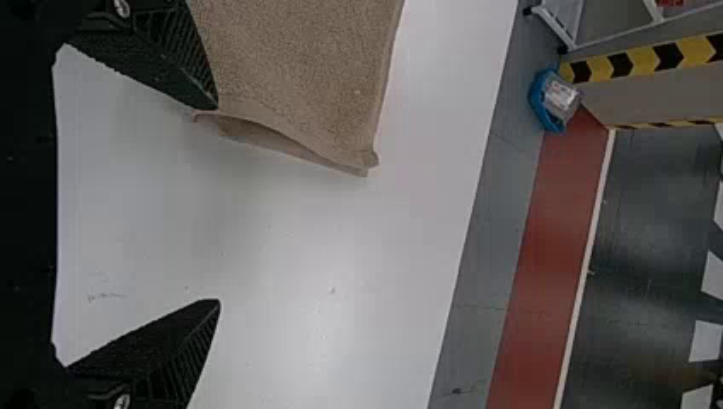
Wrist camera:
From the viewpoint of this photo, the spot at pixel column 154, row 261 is 23 cm away.
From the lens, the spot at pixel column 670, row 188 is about 368 cm away.
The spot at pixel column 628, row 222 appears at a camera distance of 301 cm.
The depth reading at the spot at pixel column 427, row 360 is 40 cm.
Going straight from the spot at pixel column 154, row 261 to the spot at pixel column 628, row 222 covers 360 cm.
